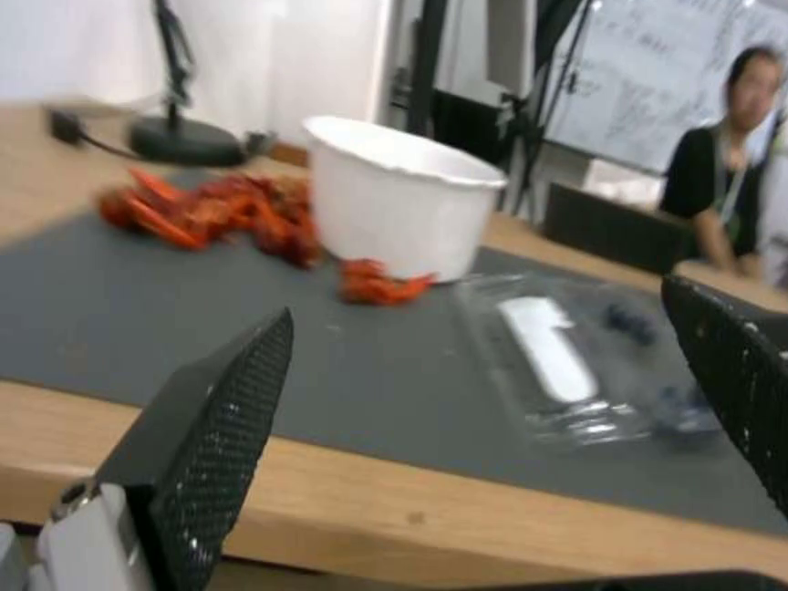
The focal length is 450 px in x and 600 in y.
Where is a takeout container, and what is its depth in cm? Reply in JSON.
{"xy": [406, 202], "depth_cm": 41.0}
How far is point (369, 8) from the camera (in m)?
0.702
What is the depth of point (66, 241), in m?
0.350
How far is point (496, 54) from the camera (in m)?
1.496
